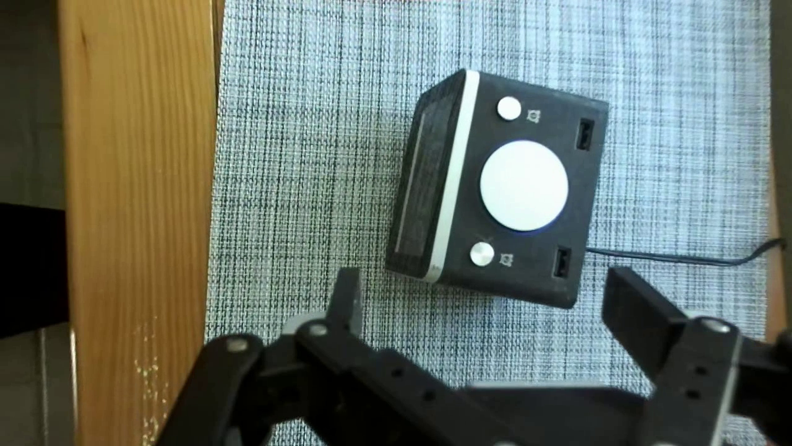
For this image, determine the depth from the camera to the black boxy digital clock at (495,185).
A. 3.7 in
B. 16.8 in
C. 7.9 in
C
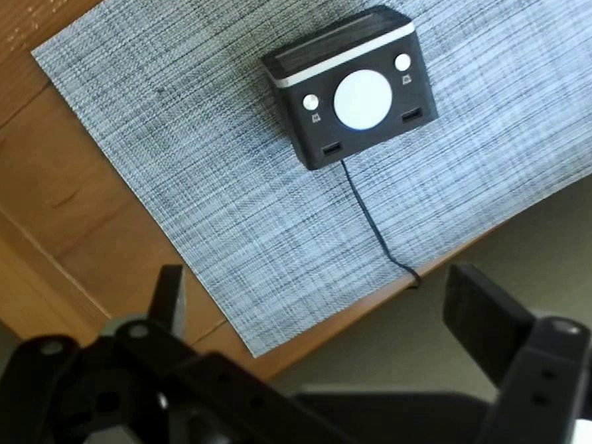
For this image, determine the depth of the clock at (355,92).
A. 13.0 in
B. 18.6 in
A
